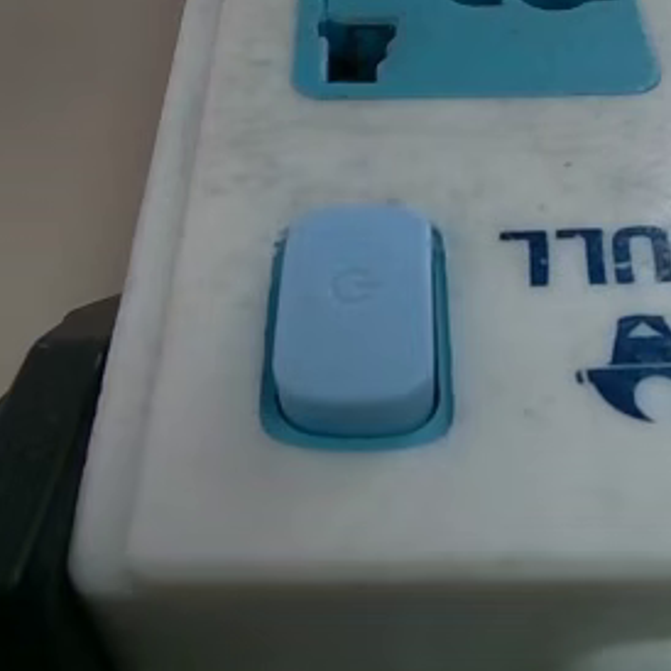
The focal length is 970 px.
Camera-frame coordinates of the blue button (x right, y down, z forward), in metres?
(-0.001, 0.008, 0.063)
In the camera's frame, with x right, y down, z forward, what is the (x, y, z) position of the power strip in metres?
(0.009, 0.012, 0.063)
